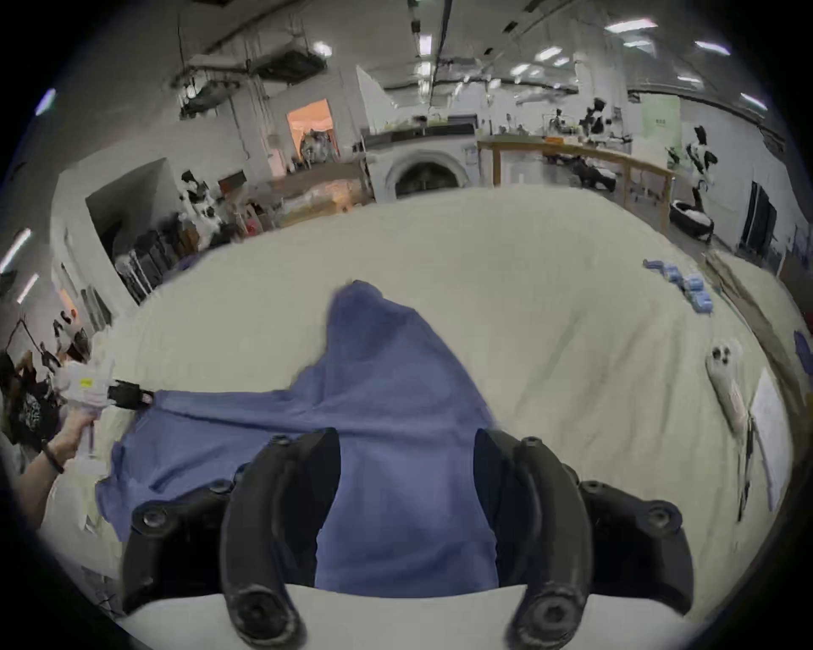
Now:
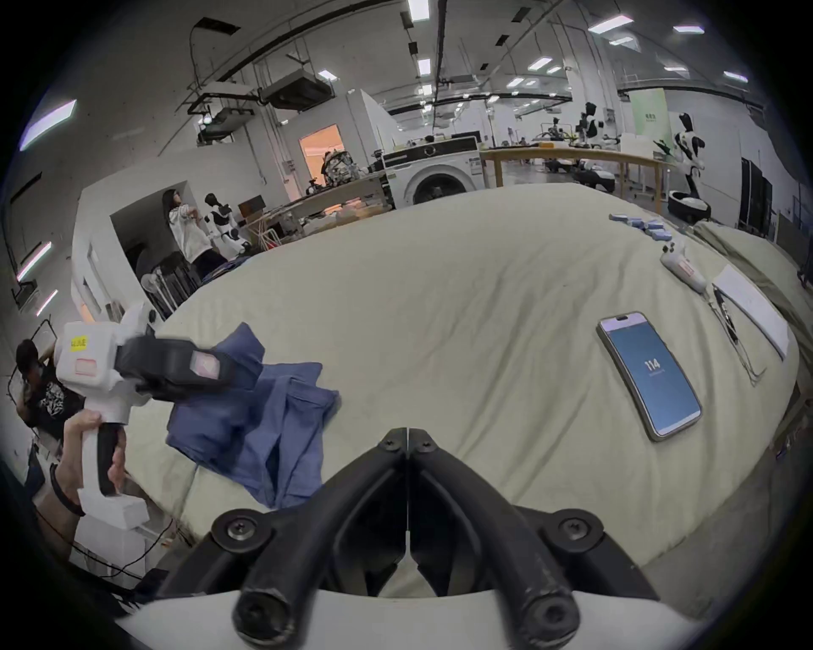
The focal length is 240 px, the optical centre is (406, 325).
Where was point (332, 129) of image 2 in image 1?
[321, 103]
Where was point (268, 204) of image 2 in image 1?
[250, 179]
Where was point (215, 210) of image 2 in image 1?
[191, 188]
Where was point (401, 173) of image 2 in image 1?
[383, 159]
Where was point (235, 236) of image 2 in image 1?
[211, 215]
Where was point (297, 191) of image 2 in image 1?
[281, 166]
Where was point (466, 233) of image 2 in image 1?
[451, 276]
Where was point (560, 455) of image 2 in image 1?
out of view
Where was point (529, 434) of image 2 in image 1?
out of view
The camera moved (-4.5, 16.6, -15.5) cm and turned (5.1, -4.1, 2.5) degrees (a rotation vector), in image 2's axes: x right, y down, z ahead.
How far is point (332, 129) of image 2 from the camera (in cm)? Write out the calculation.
In image 1: (321, 103)
Lens distortion: too large to triangulate
Estimated depth ≈ 459.3 cm
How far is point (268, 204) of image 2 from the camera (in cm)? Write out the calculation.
In image 1: (250, 179)
Lens distortion: too large to triangulate
Estimated depth ≈ 507.4 cm
